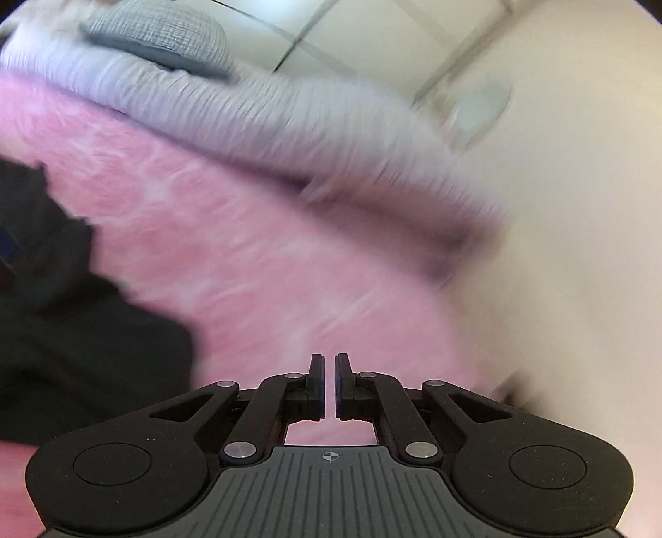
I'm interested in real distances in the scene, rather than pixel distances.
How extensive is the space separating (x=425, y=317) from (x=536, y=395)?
32.8 centimetres

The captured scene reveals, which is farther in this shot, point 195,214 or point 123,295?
point 195,214

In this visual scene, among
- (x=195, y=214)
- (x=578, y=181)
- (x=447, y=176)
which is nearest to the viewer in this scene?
(x=195, y=214)

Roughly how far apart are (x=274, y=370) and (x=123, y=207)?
283 mm

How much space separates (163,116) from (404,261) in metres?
0.577

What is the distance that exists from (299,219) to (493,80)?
1.700 m

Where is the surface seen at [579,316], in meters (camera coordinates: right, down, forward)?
(0.582, 0.071, 0.521)

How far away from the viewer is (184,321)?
0.300 metres

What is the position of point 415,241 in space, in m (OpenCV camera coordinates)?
(0.207, -0.098, 0.664)

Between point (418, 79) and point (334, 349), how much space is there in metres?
2.068

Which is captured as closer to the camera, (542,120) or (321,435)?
(321,435)

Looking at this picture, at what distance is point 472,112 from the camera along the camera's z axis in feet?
4.631

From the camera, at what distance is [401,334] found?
1.759 feet

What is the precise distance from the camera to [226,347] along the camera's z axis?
315 millimetres

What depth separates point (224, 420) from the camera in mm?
73

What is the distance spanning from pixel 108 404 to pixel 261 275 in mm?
266

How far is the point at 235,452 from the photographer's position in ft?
0.183

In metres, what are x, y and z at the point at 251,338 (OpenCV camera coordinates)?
(-0.082, 0.061, 0.343)

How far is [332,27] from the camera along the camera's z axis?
1.417 metres

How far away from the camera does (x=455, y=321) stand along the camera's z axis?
71.6 centimetres

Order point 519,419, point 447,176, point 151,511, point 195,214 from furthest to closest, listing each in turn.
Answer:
1. point 447,176
2. point 195,214
3. point 519,419
4. point 151,511

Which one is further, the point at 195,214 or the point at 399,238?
the point at 399,238

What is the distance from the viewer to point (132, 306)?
0.266 meters
